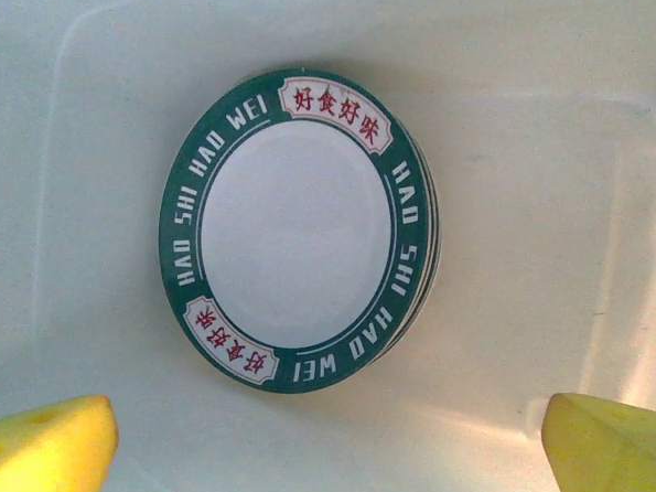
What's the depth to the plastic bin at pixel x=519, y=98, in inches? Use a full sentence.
Seen from the camera, the plastic bin at pixel x=519, y=98 lies at a depth of 9.4in.

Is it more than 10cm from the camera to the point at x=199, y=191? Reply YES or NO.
YES

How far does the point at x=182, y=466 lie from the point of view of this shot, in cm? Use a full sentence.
The point at x=182, y=466 is at a depth of 18.0cm.

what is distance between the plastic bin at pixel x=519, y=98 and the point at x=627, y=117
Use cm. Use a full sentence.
The real-world distance between the plastic bin at pixel x=519, y=98 and the point at x=627, y=117 is approximately 5.2cm.

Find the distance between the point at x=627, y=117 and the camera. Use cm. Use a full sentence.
Measured from the camera, the point at x=627, y=117 is 21.6cm away.

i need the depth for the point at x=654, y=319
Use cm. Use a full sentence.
The point at x=654, y=319 is at a depth of 20.8cm.

